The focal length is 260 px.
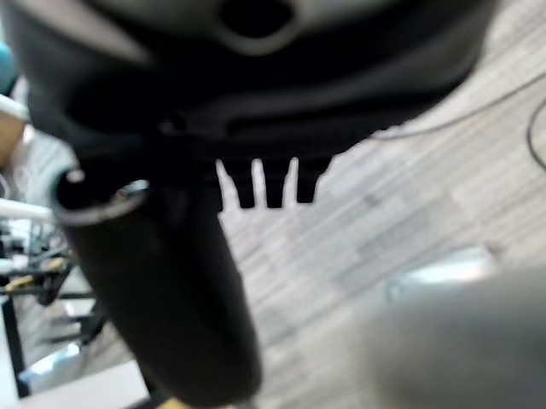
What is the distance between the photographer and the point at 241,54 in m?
0.05

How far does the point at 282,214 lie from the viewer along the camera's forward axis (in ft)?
2.14

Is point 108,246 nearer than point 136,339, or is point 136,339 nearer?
point 108,246

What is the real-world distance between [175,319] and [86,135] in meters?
0.06

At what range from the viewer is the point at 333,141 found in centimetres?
7.1

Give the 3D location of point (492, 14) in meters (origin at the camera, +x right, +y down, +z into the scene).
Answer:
(0.046, -0.042, 0.053)

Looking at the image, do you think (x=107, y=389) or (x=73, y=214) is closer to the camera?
(x=73, y=214)

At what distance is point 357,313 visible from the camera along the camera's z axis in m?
0.53

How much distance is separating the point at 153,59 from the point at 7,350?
1437 mm

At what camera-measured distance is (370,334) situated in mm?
512

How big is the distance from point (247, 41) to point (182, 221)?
4.5 centimetres

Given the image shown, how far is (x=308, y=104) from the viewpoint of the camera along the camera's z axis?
0.198 feet

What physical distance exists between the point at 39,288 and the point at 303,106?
4.095ft

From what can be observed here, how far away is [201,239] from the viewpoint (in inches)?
3.03

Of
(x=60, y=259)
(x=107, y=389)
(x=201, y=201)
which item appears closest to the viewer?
(x=201, y=201)

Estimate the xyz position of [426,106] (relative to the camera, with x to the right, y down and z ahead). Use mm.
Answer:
(39, -27, 65)

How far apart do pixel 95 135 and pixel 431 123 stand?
62.2cm

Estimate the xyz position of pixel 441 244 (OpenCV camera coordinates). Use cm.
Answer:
(31.5, 5.9, 48.4)

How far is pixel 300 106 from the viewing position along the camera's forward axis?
6.1 cm

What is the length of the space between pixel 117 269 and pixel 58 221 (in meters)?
0.02

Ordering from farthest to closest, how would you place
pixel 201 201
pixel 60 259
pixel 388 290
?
1. pixel 60 259
2. pixel 388 290
3. pixel 201 201

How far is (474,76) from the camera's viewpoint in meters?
0.51

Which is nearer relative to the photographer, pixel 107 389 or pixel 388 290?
pixel 388 290
